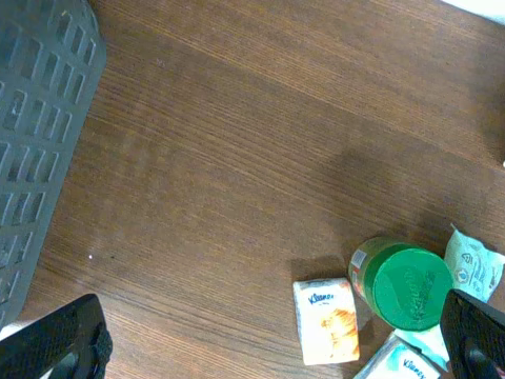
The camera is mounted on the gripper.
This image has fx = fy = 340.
- Which way and how far, on each of its three axes, should the hand travel to reach the dark grey basket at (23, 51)?
1: 17 cm right, 6 cm down and 17 cm forward
2: 17 cm right, 6 cm up and 17 cm forward
3: 17 cm left, 6 cm up and 17 cm forward
4: 17 cm left, 6 cm down and 17 cm forward
- 3
